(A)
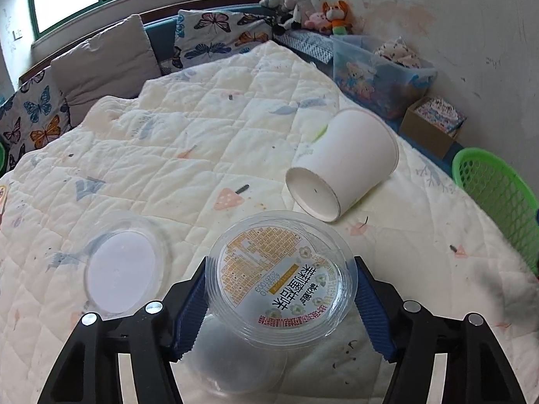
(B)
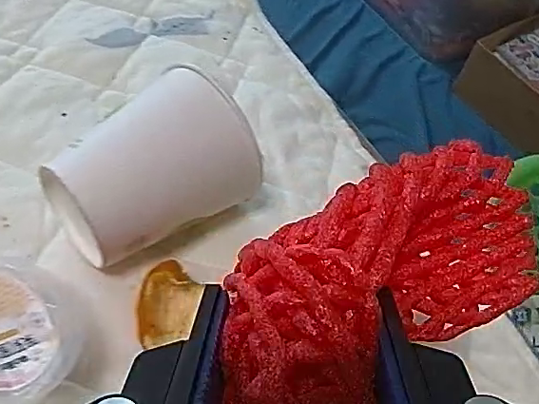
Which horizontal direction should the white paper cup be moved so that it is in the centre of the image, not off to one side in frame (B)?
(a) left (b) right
b
